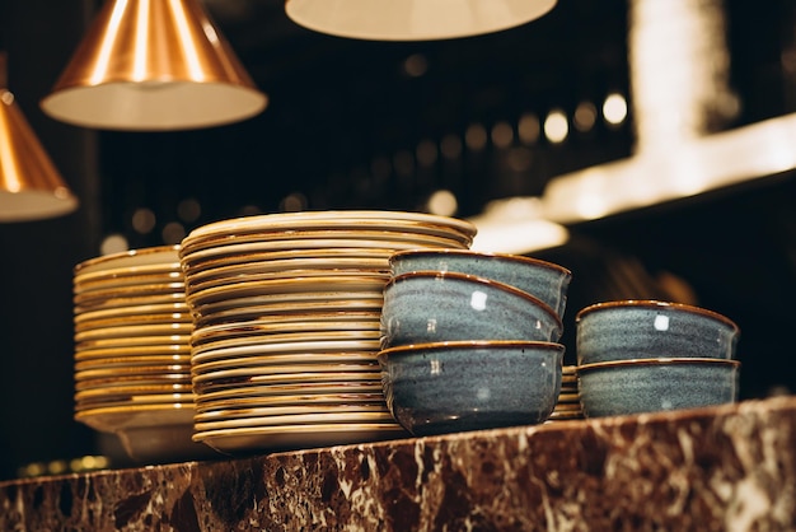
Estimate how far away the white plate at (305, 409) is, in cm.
152.5
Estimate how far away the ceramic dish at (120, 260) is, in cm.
182.1
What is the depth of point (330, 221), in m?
1.572
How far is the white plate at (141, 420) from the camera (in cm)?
178.8
